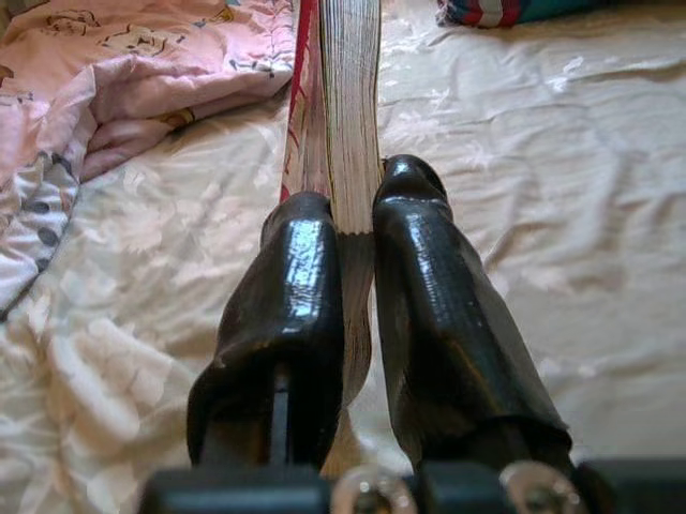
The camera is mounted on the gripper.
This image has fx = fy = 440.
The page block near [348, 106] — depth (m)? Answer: about 0.085 m
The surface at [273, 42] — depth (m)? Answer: about 0.825 m
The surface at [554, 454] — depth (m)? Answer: about 0.067 m
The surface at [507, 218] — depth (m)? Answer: about 0.410 m
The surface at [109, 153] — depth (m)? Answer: about 0.529 m
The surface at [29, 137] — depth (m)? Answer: about 0.474 m
